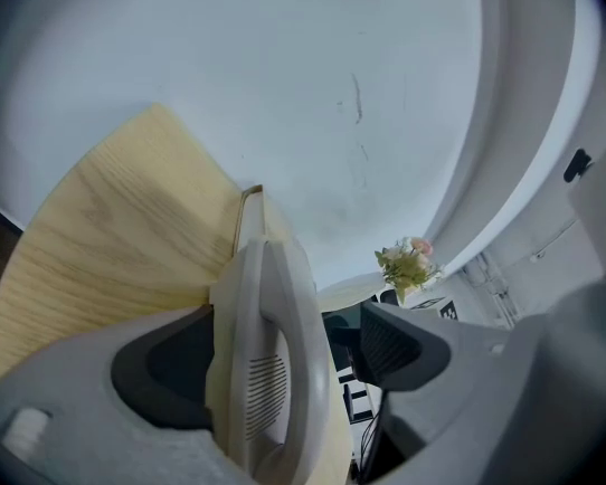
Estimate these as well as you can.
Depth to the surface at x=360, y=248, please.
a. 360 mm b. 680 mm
b
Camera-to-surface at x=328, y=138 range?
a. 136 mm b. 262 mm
b
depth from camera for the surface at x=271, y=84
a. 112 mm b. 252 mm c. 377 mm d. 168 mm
d
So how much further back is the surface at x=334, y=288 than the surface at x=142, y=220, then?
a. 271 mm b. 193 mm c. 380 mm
c
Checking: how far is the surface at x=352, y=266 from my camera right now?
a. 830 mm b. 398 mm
a
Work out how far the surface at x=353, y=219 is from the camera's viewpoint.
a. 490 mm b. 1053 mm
a
